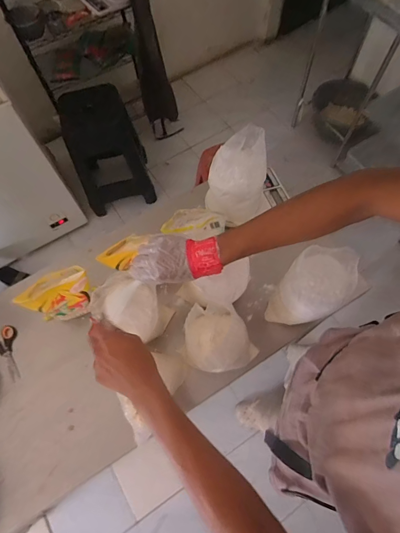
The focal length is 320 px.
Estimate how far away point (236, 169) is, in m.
0.716
